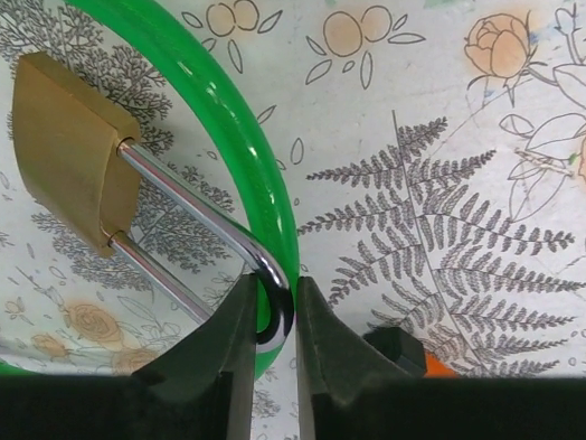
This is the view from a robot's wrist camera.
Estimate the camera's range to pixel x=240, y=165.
12.8 cm
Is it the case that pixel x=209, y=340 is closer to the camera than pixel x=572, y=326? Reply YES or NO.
YES
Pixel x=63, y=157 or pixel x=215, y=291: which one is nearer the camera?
pixel x=63, y=157
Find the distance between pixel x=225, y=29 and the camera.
14.5 cm
